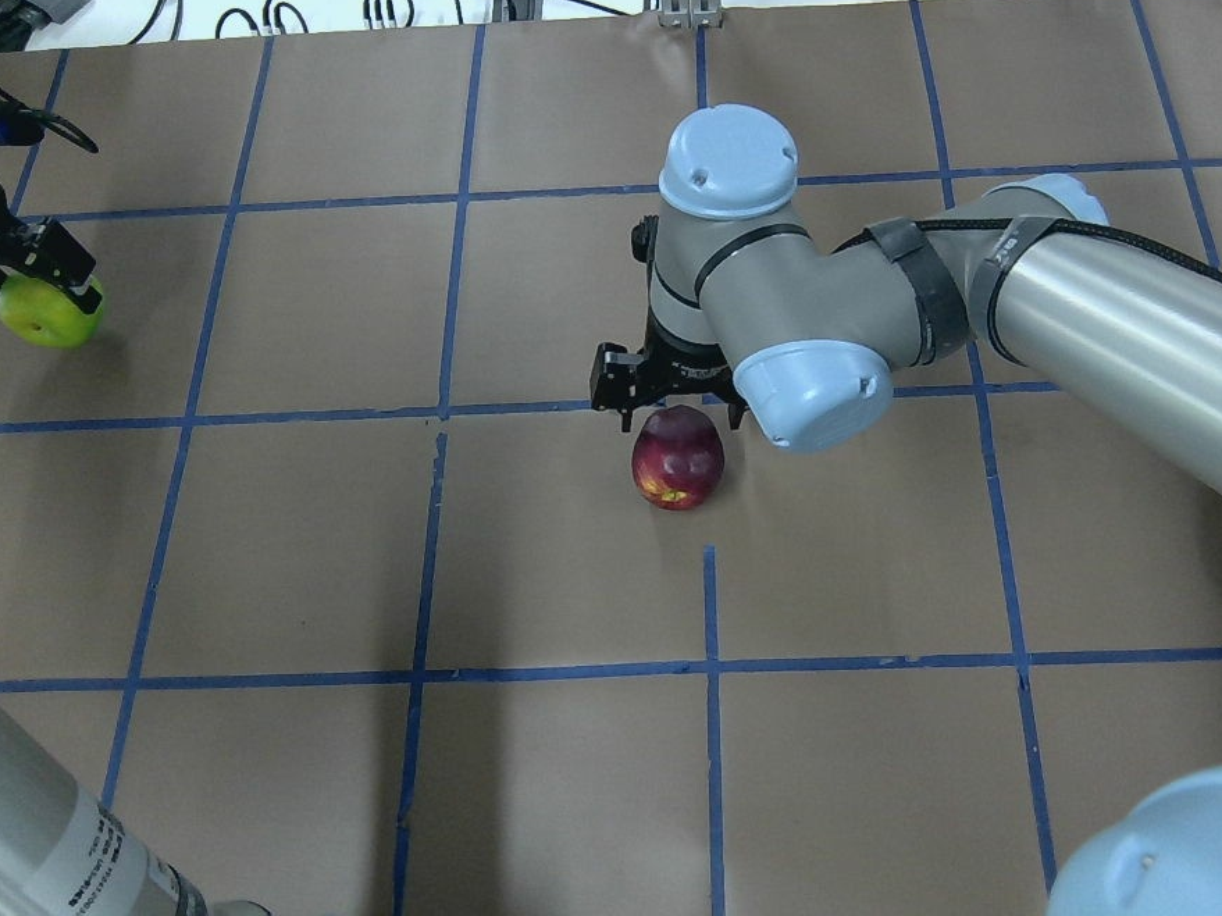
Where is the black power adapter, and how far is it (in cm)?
(527, 4), 116.6 cm
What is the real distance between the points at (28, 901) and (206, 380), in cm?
59.4
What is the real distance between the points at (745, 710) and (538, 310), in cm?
41.9
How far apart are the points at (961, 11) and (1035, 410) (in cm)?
47.4
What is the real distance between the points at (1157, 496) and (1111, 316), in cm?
46.5
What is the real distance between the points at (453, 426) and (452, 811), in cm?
32.7
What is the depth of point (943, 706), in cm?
76.6
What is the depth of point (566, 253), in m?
0.954
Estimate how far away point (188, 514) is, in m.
0.866
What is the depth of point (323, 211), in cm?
99.4
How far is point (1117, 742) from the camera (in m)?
0.744
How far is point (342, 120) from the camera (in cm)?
104.4
